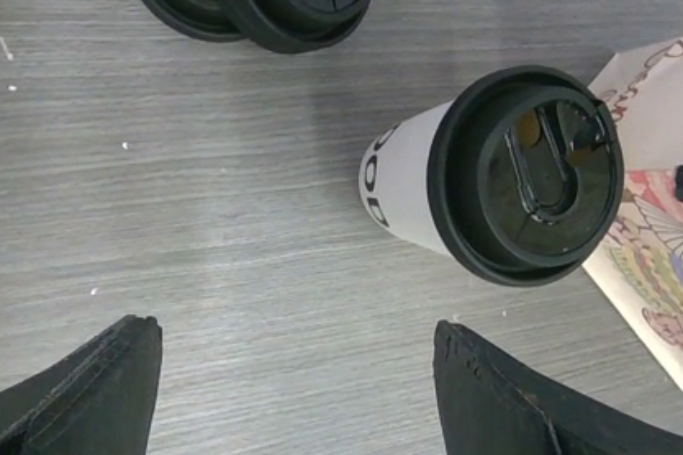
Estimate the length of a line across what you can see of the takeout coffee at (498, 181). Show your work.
Physical span: about 8.4 cm
Endpoints: (455, 101), (552, 281)
Span in pixels = sqrt((552 - 455)^2 + (281 - 101)^2) = 204 px
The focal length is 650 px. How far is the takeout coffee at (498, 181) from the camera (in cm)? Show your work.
Distance = focal length * physical span / span in pixels = 650 * 8.4 / 204 = 26.8 cm
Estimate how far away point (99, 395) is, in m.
0.106
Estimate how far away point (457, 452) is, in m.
0.128
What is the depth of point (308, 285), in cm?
35.1
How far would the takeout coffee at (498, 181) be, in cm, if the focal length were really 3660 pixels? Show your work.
Distance = focal length * physical span / span in pixels = 3660 * 8.4 / 204 = 150.7 cm
